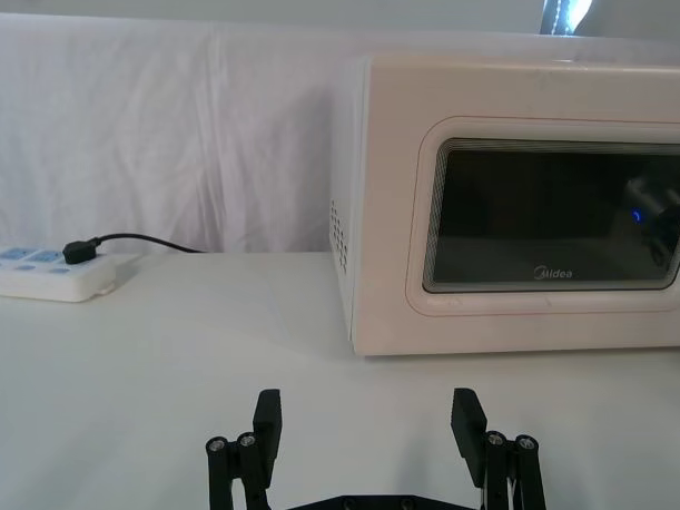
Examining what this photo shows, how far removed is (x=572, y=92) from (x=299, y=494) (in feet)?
1.055

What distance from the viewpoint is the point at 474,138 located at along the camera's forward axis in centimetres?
31.4

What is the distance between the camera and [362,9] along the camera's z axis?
0.778m

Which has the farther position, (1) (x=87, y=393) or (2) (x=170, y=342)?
(2) (x=170, y=342)

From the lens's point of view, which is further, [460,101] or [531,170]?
[531,170]

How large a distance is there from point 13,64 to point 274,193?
37.6cm

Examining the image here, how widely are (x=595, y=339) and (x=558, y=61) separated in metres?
0.241

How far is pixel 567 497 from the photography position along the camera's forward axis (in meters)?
0.265

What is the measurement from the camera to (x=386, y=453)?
294 mm

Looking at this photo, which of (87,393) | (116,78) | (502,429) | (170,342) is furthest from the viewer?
(116,78)

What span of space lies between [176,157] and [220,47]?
0.535ft

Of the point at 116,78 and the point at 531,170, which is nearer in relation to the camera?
the point at 531,170

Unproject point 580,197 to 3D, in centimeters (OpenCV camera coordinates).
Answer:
(19.0, -4.5, 34.5)

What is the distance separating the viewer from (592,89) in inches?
12.09

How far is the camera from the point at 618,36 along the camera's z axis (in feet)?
2.812

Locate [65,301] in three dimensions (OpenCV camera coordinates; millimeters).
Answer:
(-295, 50, 471)

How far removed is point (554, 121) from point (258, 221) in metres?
0.453

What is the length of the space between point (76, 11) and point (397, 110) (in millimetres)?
662

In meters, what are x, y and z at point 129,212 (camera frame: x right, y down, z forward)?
(-0.311, -0.064, 0.651)

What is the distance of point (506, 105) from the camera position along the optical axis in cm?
30.5

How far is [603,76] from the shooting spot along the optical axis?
305mm

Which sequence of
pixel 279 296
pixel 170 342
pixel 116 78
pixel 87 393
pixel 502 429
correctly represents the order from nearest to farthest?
1. pixel 502 429
2. pixel 87 393
3. pixel 170 342
4. pixel 279 296
5. pixel 116 78

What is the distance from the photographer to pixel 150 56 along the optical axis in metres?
0.581
